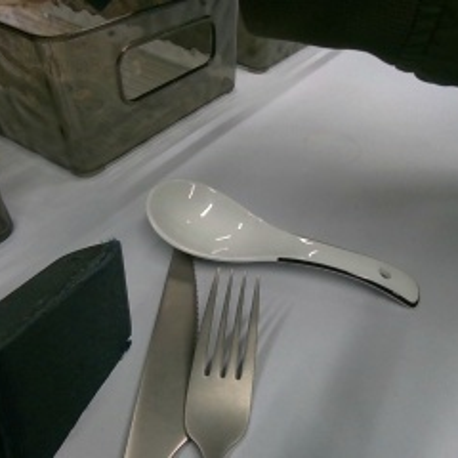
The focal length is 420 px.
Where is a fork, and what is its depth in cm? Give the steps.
Location: (220, 386)
Opposite edges: (193, 361), (252, 370)
Size in the image = sqrt((252 - 193)^2 + (370 - 361)^2) = 60 px
Physical size ≈ 2.3 cm
Distance from the camera = focal length * physical size / size in the image = 420 * 2.3 / 60 = 16.1 cm
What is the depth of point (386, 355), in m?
0.176
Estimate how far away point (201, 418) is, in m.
0.146
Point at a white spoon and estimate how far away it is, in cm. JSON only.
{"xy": [201, 220], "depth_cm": 20.5}
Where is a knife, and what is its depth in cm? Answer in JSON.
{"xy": [159, 436], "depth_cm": 14.1}
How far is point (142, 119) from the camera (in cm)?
24.7
